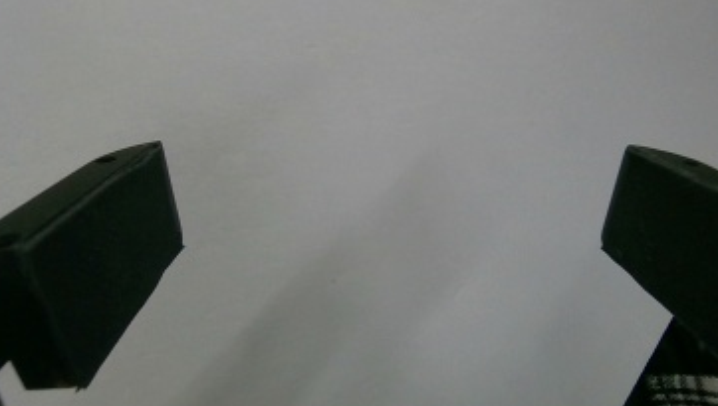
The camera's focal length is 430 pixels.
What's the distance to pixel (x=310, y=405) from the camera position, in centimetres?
Depth: 13.6 cm.
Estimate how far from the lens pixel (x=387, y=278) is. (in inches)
Depth: 6.2 in.
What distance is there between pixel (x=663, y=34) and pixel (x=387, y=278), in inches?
It's about 8.1 in.
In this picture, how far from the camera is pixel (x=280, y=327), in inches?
5.7 in.
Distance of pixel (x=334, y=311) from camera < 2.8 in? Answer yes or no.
no
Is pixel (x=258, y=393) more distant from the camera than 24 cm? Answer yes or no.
no
